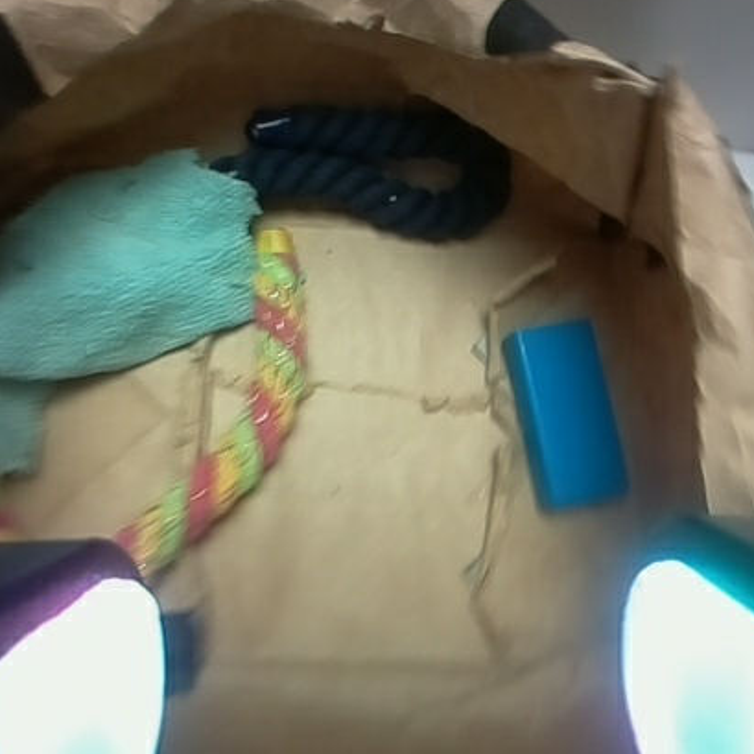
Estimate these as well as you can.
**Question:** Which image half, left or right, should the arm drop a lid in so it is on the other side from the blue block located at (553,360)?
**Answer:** Left

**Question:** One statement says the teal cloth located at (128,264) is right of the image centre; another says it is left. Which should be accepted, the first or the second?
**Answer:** The second

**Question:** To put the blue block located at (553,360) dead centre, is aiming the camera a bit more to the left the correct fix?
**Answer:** No

